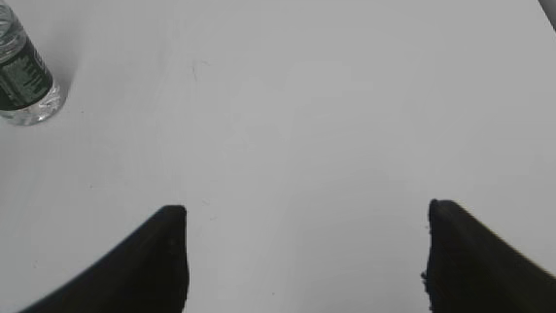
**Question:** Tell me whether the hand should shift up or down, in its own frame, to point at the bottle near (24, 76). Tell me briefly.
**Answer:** Go down.

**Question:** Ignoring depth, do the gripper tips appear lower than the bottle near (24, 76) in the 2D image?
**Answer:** Yes.

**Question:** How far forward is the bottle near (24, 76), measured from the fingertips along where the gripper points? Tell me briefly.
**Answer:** Approximately 29.6 cm.

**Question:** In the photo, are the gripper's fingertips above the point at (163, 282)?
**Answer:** Yes.

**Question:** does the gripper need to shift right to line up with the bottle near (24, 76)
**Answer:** No

